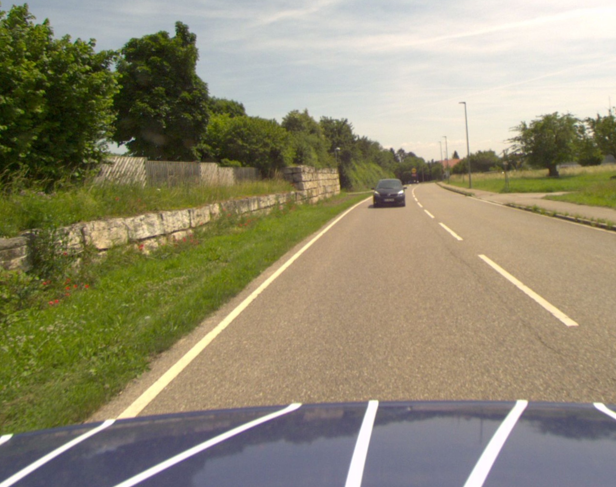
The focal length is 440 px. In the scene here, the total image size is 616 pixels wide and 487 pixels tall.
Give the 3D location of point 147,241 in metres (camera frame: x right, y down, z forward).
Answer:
(-3.34, -0.11, 10.20)

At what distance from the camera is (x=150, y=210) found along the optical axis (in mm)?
11367

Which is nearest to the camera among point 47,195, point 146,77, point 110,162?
point 47,195

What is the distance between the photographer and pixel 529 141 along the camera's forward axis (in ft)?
168

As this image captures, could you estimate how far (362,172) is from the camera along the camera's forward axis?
6282 cm

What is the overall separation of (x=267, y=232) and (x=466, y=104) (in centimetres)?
3199

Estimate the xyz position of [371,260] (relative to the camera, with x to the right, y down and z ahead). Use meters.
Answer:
(1.32, 0.33, 8.83)

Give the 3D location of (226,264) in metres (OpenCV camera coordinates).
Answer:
(-1.54, 0.38, 9.35)

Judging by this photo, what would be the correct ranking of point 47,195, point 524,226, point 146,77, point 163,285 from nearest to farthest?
1. point 163,285
2. point 47,195
3. point 524,226
4. point 146,77

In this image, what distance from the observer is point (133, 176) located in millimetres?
11602

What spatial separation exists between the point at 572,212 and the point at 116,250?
519 inches

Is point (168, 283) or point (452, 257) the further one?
point (452, 257)

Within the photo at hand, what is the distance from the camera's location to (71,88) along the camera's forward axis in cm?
950

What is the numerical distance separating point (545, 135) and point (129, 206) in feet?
164

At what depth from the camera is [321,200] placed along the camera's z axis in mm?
30903

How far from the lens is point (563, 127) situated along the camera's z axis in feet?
144

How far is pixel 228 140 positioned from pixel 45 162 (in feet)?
57.9

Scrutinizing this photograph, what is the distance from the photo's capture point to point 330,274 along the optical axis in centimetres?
784

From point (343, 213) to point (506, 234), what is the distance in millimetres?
10808

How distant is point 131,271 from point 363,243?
512 centimetres

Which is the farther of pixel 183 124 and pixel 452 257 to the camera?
pixel 183 124

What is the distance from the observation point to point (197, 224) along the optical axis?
1251 centimetres

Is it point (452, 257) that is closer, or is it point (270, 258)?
point (452, 257)
